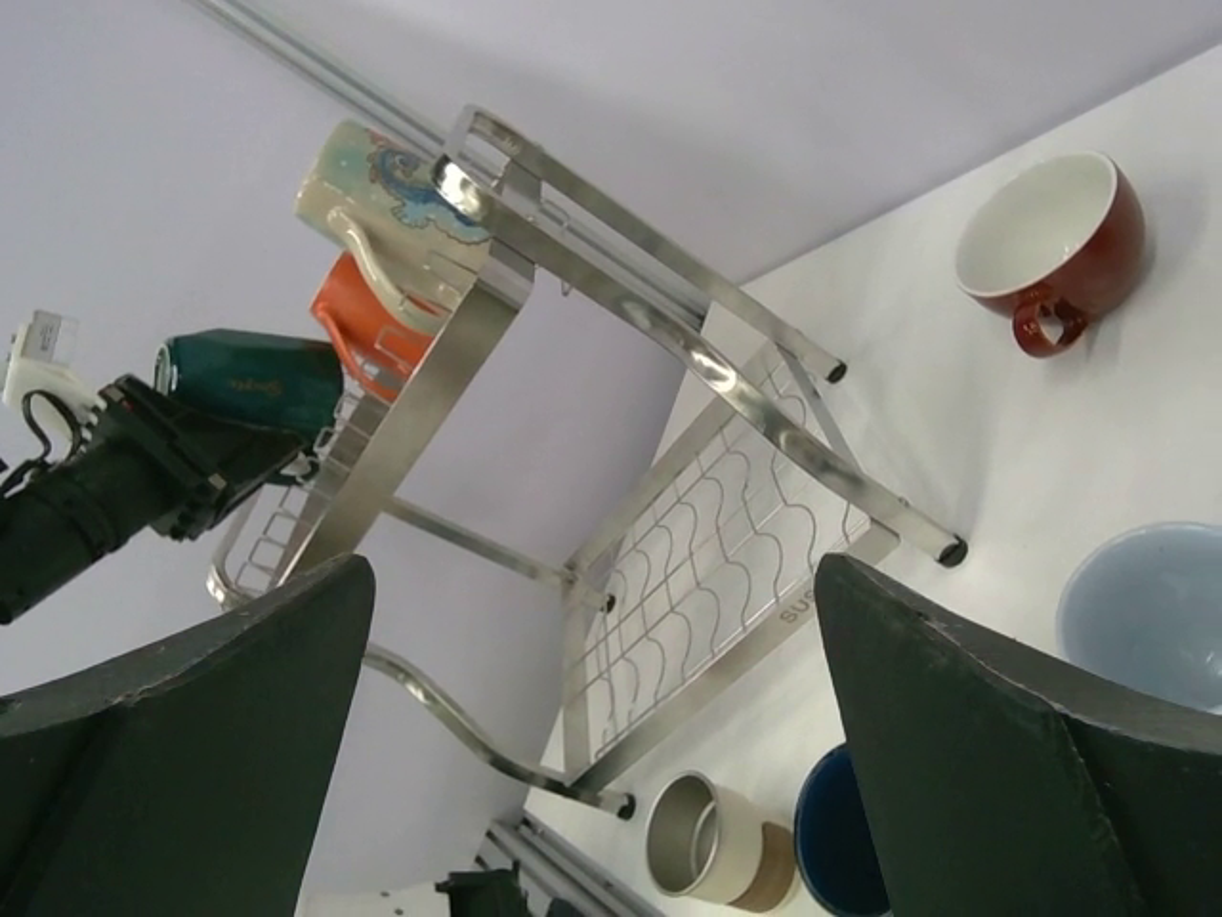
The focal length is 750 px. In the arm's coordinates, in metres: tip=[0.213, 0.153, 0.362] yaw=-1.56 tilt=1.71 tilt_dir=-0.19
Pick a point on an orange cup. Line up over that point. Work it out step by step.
Orange cup: at (363, 333)
Spot straight below the gripper: right of the image
Gap right in the image ≈ -0.213 m
Gap up in the image ≈ 0.384 m
Image right, in the arm's axes = (cos(yaw), sin(yaw)) = (cos(-1.56), sin(-1.56)) = (0.011, -1.000)
Image up, in the arm's axes = (-sin(yaw), cos(yaw)) = (1.000, 0.011)
Move = gap right × image right + gap up × image up = -0.213 × (0.011, -1.000) + 0.384 × (1.000, 0.011) = (0.382, 0.217) m
Target = tip + move = (0.213, 0.153) + (0.382, 0.217) = (0.595, 0.370) m
Length of the move = √(0.382² + 0.217²) = 0.439 m
Already lined up (within 0.02 m)? 0.439 ≥ 0.02, so no
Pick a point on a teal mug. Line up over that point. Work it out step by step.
Teal mug: at (249, 377)
Spot straight below the gripper: right of the image
Gap right in the image ≈ -0.262 m
Gap up in the image ≈ 0.340 m
Image right, in the arm's axes = (cos(yaw), sin(yaw)) = (cos(-1.56), sin(-1.56)) = (0.011, -1.000)
Image up, in the arm's axes = (-sin(yaw), cos(yaw)) = (1.000, 0.011)
Move = gap right × image right + gap up × image up = -0.262 × (0.011, -1.000) + 0.340 × (1.000, 0.011) = (0.337, 0.266) m
Target = tip + move = (0.213, 0.153) + (0.337, 0.266) = (0.550, 0.419) m
Length of the move = √(0.337² + 0.266²) = 0.429 m
Already lined up (within 0.02 m)? 0.429 ≥ 0.02, so no
